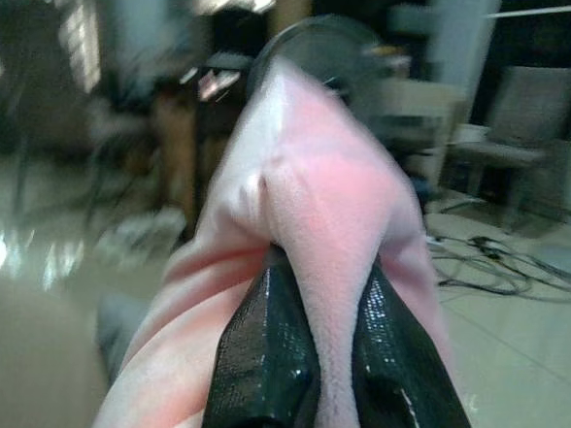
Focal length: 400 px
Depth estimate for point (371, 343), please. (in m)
The camera is 0.058 m from point (371, 343).

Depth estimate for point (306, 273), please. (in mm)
It's 67 mm away.

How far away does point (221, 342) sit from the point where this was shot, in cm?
6.5 cm or so.

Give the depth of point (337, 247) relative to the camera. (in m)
Close to 0.068 m.

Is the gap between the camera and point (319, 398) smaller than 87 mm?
yes

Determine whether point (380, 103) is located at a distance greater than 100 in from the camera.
no

